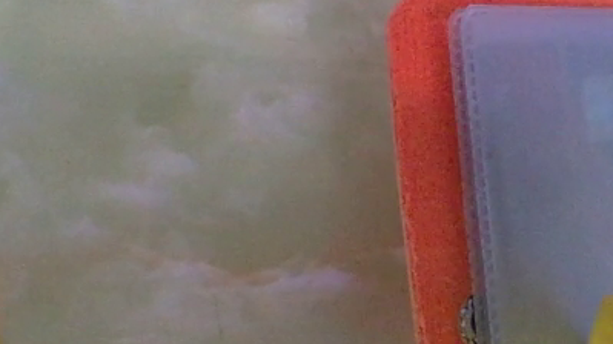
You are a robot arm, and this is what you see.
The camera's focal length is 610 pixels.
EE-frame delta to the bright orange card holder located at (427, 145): 2.3 cm right / 1.5 cm up / 1.8 cm forward
